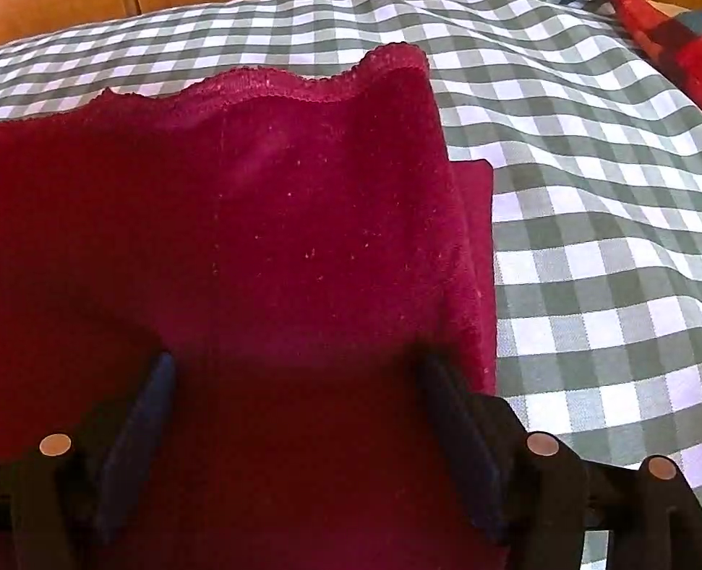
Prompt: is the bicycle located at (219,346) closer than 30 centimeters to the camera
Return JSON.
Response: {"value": null}

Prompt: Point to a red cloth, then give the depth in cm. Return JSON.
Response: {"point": [155, 256], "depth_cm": 13}

